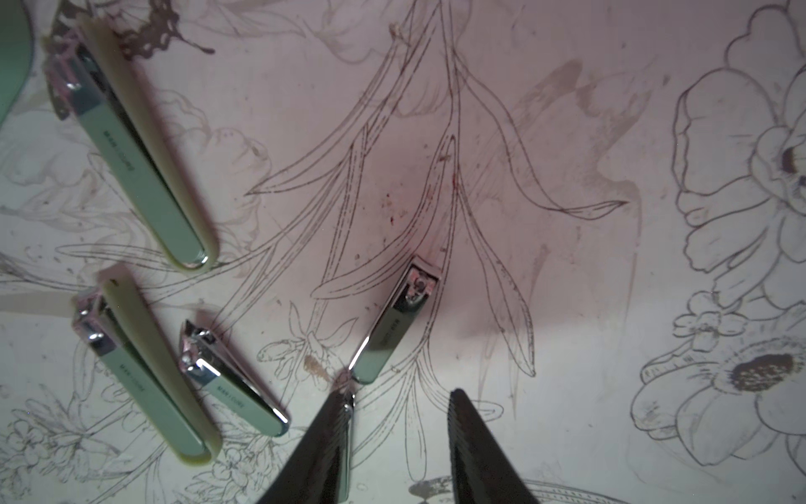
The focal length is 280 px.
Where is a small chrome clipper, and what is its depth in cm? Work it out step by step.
Pixel: (412, 291)
Opposite edges: (357, 380), (428, 265)
Size in pixels = √((428 - 357)² + (380 - 265)²) = 135 px
Physical size ≈ 5.6 cm
Distance = focal length × physical size / size in pixels = 280 × 5.6 / 135 = 11.6 cm
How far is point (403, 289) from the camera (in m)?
0.112
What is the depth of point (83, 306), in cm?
10.8
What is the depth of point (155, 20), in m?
0.100
